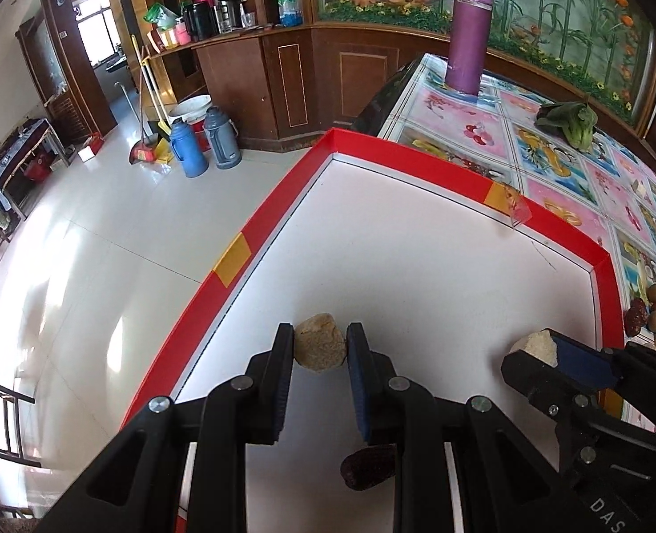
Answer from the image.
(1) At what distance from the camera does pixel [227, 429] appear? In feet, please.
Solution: Close to 0.2 ft.
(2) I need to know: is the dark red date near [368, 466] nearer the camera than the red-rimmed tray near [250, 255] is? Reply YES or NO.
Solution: YES
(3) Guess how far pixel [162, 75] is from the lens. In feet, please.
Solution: 3.9 ft or so.
